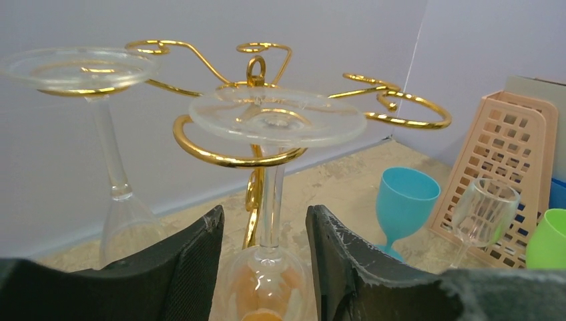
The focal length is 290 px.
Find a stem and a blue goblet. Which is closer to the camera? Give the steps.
Stem: pixel (121, 193), depth ~ 18.6 cm
Blue goblet: pixel (404, 180), depth ~ 44.6 cm
Comparison: 18.6 < 44.6
Closer to the camera: stem
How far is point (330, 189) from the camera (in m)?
0.676
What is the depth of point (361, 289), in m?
0.061
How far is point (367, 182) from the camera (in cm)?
71.5
